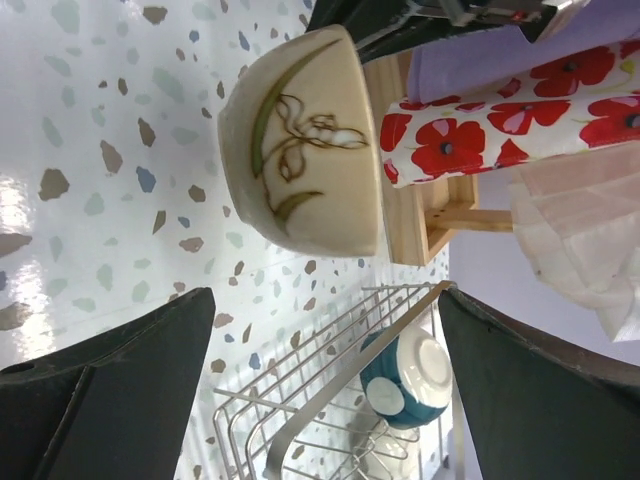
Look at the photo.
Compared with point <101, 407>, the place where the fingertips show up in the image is higher.
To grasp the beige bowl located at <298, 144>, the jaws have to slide left.
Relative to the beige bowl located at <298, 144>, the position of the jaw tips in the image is lower.
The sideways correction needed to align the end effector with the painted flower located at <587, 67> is 21.4 cm to the right.
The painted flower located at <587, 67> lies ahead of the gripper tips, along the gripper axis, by 23.6 cm.
